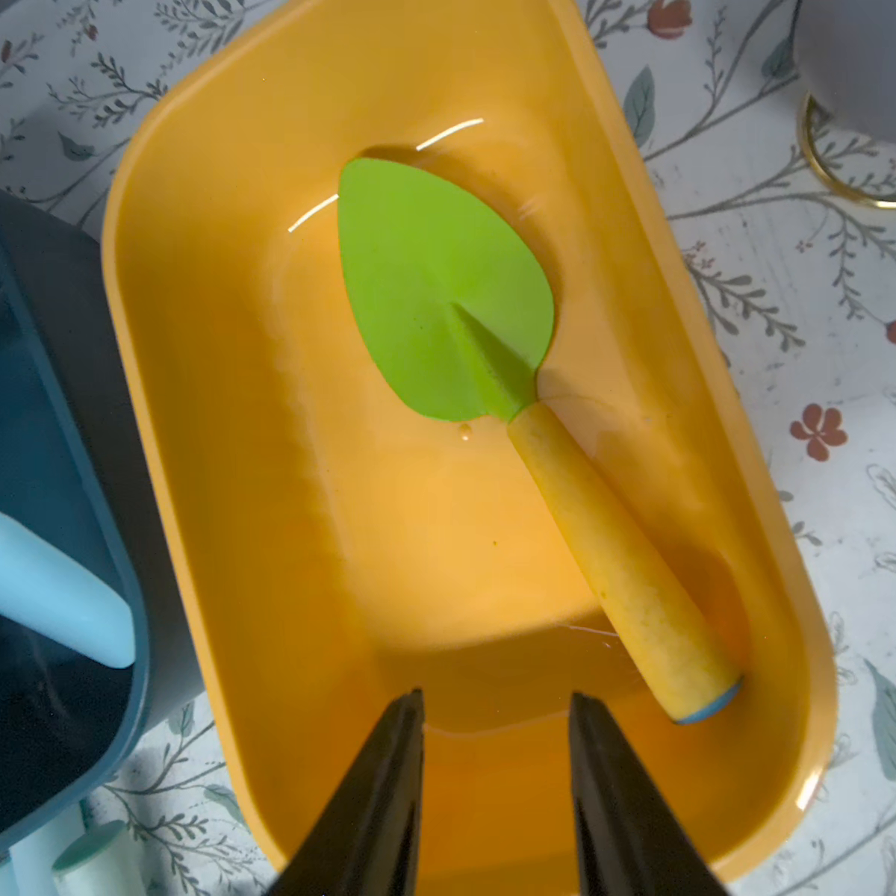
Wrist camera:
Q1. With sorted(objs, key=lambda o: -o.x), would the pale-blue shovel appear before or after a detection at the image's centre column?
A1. after

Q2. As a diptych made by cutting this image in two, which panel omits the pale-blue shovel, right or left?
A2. right

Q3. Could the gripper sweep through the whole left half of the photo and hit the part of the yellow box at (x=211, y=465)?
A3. yes

